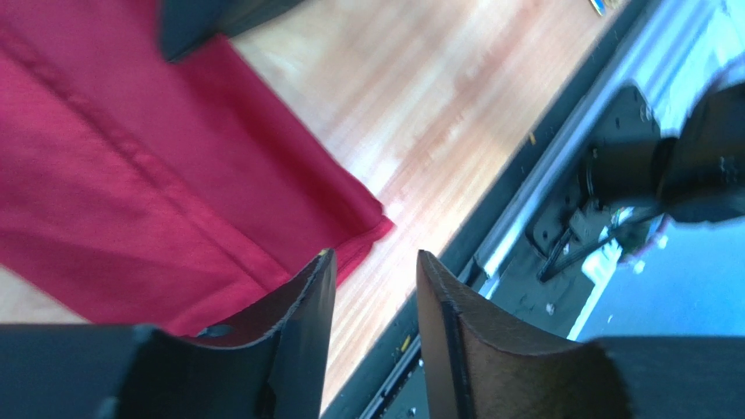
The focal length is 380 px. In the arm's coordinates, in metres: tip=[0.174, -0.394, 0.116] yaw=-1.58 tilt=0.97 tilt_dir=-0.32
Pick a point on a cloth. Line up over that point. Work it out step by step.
Cloth: pixel (177, 194)
Where the gripper would land: (309, 245)
Gap right in the image ~ -0.077 m
Gap up in the image ~ 0.030 m
Image right, in the arm's axes = (cos(yaw), sin(yaw)) = (cos(-1.58), sin(-1.58)) = (-0.009, -1.000)
Image up, in the arm's axes = (-sin(yaw), cos(yaw)) = (1.000, -0.009)
Move = gap right * image right + gap up * image up = -0.077 * (-0.009, -1.000) + 0.030 * (1.000, -0.009) = (0.031, 0.077) m
New position = tip + move = (0.174, -0.394) + (0.031, 0.077) = (0.205, -0.317) m
Distance to move = sqrt(0.031**2 + 0.077**2) = 0.083 m
Lined up to begin with (within 0.02 m)? 0.083 >= 0.02, so no
